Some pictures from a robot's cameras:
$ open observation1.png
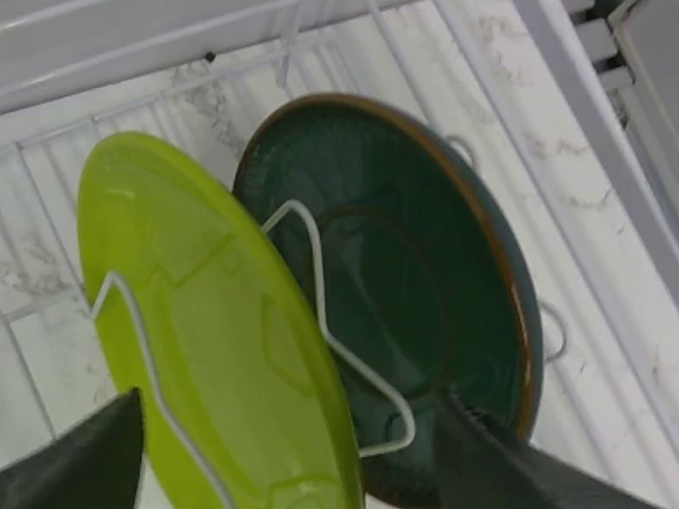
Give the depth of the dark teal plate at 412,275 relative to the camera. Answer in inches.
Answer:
About 7.9 in from the camera.
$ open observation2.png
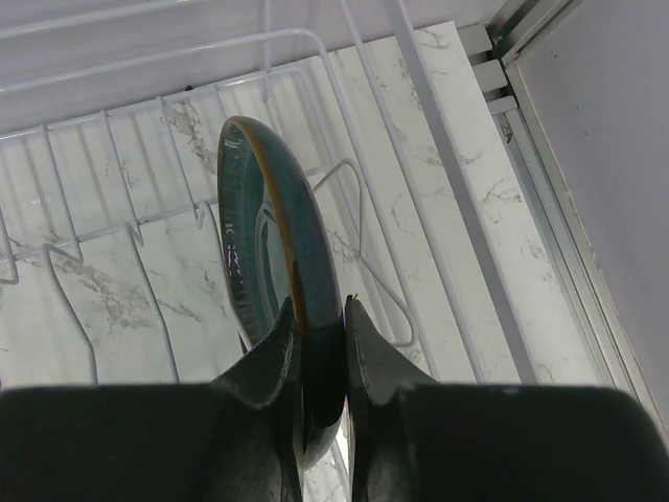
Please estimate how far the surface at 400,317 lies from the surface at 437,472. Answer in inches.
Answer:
Estimated: 8.8 in.
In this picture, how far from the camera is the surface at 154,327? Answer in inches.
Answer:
Maybe 8.9 in.
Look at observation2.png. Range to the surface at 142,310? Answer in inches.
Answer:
About 8.9 in.
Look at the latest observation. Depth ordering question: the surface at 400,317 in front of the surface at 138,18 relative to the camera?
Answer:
nope
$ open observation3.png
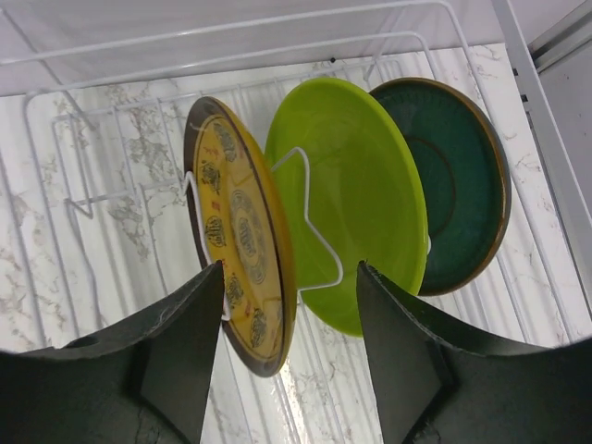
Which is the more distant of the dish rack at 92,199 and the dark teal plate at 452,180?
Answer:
The dish rack is further away.
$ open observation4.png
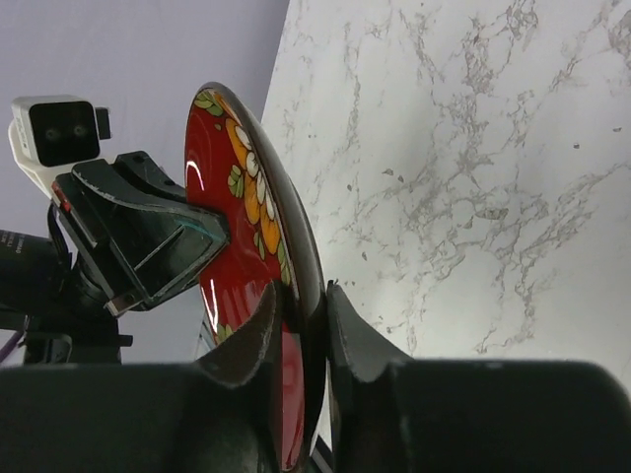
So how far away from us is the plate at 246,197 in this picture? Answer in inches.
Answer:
6.6 in from the camera.
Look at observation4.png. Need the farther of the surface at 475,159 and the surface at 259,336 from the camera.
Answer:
I think the surface at 475,159.
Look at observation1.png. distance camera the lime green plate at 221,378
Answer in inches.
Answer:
It's roughly 6.5 in from the lens.
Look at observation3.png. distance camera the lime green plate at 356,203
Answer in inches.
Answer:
Estimated at 7.4 in.
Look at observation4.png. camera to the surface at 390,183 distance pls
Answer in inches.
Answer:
I'd say 15.4 in.
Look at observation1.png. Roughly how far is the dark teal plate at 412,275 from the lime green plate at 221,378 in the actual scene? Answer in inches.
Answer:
It's about 2.6 in.
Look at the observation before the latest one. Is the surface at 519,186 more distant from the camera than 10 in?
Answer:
yep
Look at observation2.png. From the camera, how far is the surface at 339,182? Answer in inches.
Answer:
I'd say 10.1 in.
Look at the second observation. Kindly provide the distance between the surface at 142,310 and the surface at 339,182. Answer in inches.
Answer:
About 5.4 in, straight-line.
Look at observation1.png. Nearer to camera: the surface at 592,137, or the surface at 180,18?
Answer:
The surface at 592,137.
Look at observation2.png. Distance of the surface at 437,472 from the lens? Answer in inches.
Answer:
Depth: 1.3 in.
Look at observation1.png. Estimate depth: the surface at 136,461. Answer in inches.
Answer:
5.2 in or so.
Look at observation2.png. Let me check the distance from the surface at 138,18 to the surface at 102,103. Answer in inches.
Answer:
About 2.8 in apart.
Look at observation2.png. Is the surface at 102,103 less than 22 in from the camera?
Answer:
yep
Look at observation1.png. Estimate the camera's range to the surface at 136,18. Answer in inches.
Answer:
About 10.1 in from the camera.
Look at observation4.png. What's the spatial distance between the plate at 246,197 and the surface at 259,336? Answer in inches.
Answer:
Roughly 3.5 in in a straight line.
